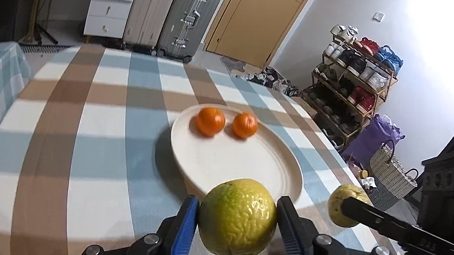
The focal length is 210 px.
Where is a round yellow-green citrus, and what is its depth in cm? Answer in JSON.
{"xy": [237, 217], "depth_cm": 10.3}
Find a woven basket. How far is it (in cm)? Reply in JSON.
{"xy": [391, 176], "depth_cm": 90.5}
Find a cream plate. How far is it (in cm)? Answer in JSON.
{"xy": [229, 167], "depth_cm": 27.3}
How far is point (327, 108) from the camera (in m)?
1.632
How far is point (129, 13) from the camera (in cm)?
112.7
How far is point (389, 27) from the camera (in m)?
1.275
